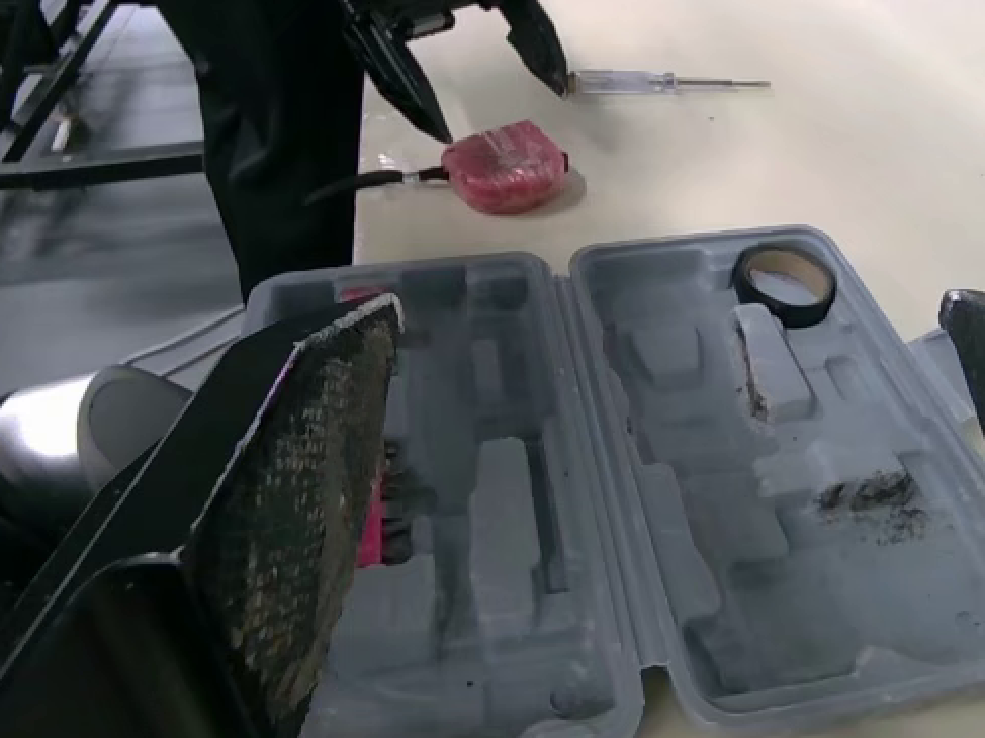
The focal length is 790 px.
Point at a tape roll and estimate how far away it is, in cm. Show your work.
Pixel: (791, 282)
Endpoints: (739, 261), (830, 306)
Size in the image = sqrt((830 - 739)**2 + (306 - 261)**2) = 102 px
Actual size ~ 4.1 cm
Distance = focal length * actual size / size in the image = 790 * 4.1 / 102 = 31.8 cm
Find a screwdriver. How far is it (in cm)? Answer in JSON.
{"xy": [589, 79], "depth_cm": 49.2}
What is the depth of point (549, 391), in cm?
28.9
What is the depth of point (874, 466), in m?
0.262
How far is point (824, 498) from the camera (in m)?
0.253
